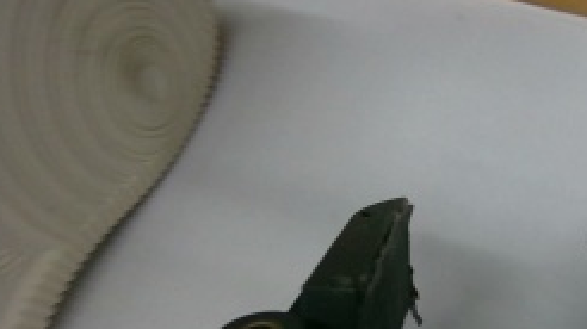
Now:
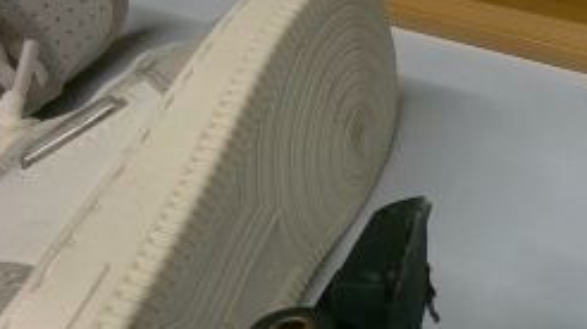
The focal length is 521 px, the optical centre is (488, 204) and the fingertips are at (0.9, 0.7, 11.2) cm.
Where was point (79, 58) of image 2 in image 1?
out of view
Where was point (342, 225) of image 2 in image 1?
[134, 190]
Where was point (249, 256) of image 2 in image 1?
out of view
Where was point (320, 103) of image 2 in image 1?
[43, 24]
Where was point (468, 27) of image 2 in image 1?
out of view
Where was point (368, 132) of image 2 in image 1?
[159, 68]
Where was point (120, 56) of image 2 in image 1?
out of view
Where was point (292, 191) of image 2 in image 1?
[2, 154]
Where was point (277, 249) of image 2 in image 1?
out of view
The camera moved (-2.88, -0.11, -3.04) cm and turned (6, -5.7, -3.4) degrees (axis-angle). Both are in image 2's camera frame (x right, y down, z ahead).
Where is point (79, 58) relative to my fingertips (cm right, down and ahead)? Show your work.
Match in image 1: out of view, so can't triangulate
Depth ≈ 21.6 cm
Right of the camera ≈ -17.1 cm
Down from the camera ≈ -6.1 cm
From the fingertips = (right, down, depth) − fingertips = (-17.1, -6.1, 21.6) − (0.9, 0.7, 11.2) = (-18.0, -6.8, 10.4) cm
Between the fingers? no
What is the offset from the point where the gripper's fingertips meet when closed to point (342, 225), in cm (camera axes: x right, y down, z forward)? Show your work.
Match in image 1: (134, 190)
Lens distortion: small
With the camera's turn undone = (134, 190) rotated by (-6, 5.7, 3.4) degrees = (205, 226)
Parallax in x = 205 − 342 = -137 px
Pixels from centre = 205 − 488 = -283 px
Depth = (focal length × move right − pixels from centre × move ahead) ÷ parallax = (521 × (-2.88) − (-283) × (-3.04)) ÷ (-137) = (-1500.48 − 860.32) ÷ (-137) = -2360.8 ÷ (-137) = 17.2 cm
Right of the camera = (x − centre x) × depth ÷ focal length = (342 − 488) × 17.2 ÷ 521 = -4.8 cm
Down from the camera = (y − centre y) × depth ÷ focal length = (225 − 204) × 17.2 ÷ 521 = 0.7 cm
From the fingertips = (right, down, depth) − fingertips = (-4.8, 0.7, 17.2) − (0.9, 0.7, 11.2) = (-5.7, 0.0, 6.0) cm
Between the fingers? no
